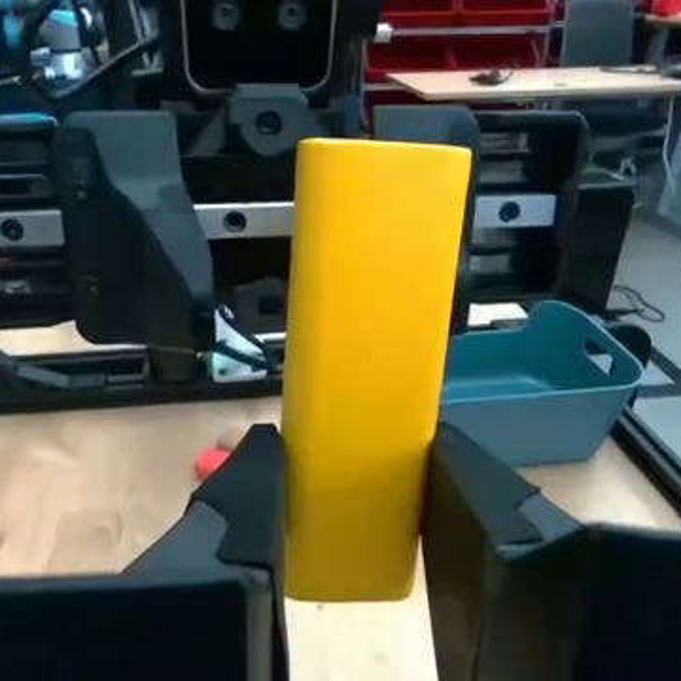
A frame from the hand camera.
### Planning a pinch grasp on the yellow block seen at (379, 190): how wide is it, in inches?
1.0 inches

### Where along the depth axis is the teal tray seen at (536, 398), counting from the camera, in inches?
17.0 inches

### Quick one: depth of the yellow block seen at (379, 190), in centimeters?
8.9 centimeters

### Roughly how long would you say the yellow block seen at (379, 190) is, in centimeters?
7.4 centimeters

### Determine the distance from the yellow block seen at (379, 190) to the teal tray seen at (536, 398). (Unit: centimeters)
38.9 centimeters

